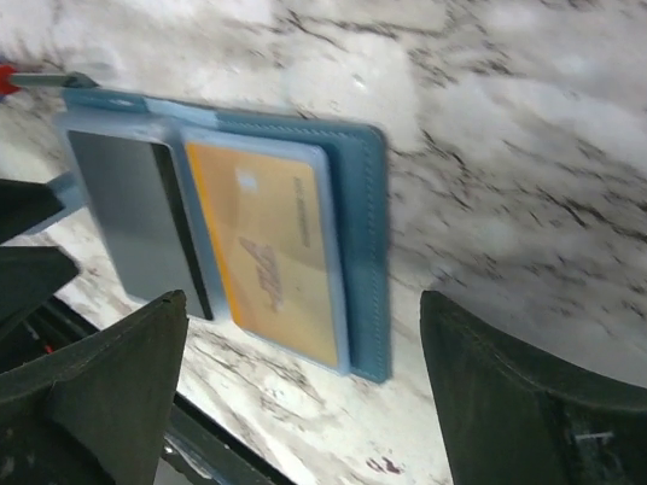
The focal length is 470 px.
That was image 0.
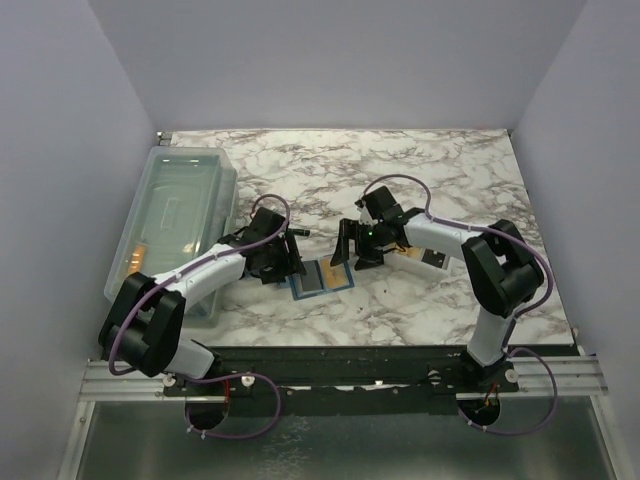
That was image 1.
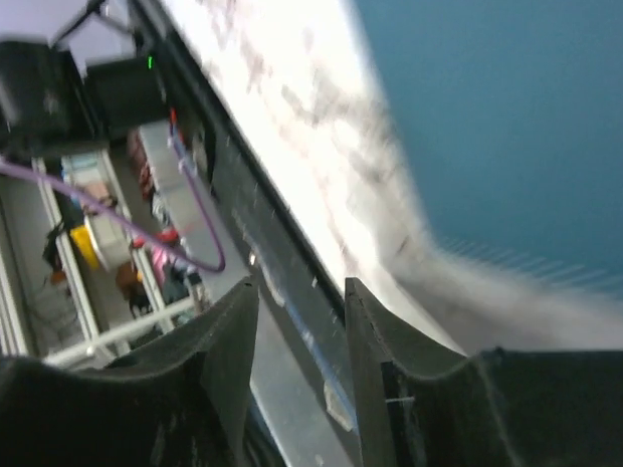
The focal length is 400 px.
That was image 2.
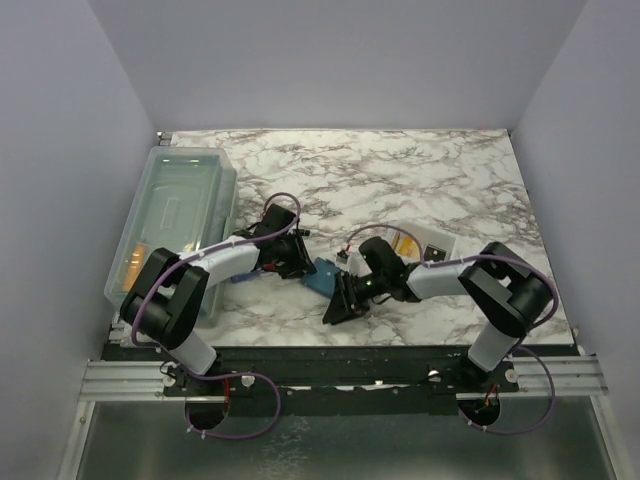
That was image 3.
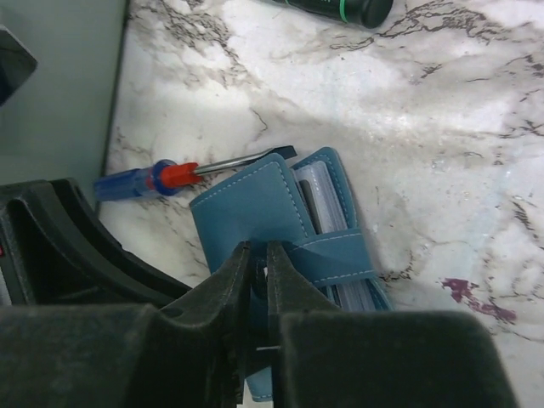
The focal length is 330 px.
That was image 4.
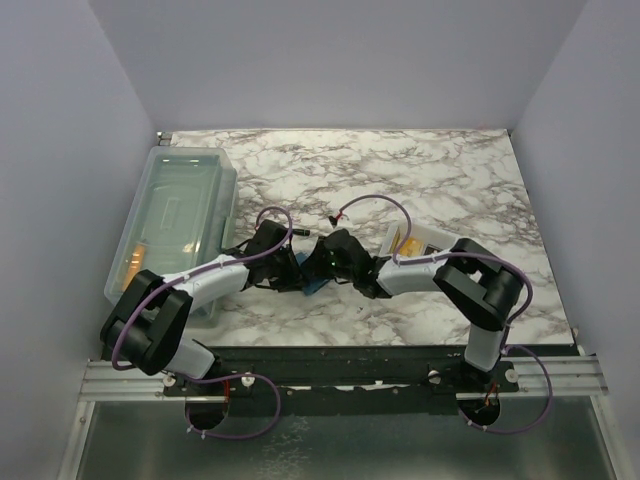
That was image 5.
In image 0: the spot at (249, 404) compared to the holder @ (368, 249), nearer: holder @ (368, 249)
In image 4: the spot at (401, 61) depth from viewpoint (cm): 12.1
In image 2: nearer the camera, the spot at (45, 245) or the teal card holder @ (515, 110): teal card holder @ (515, 110)
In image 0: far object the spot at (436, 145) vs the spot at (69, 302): spot at (69, 302)
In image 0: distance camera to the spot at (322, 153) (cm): 13.6
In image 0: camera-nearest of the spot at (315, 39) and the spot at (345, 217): spot at (315, 39)
